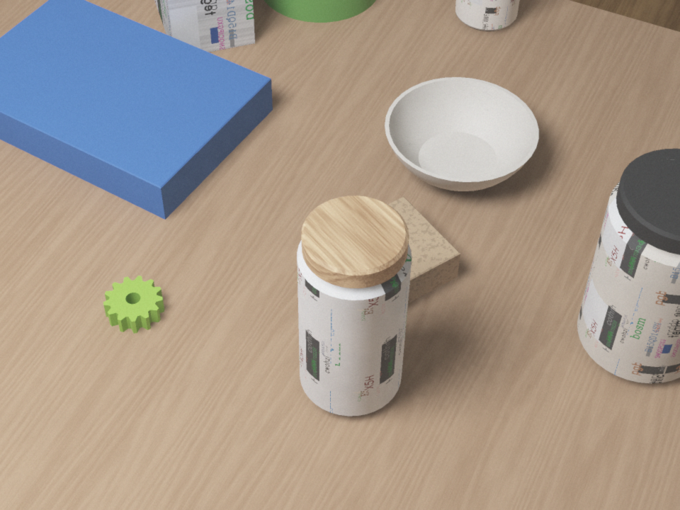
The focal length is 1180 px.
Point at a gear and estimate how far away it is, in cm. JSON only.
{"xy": [134, 304], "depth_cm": 78.5}
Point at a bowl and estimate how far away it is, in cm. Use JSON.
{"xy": [461, 132], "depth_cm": 91.1}
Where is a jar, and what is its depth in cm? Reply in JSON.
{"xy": [353, 304], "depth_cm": 65.3}
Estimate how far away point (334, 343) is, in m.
0.683
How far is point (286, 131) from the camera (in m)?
0.916
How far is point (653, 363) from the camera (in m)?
0.740
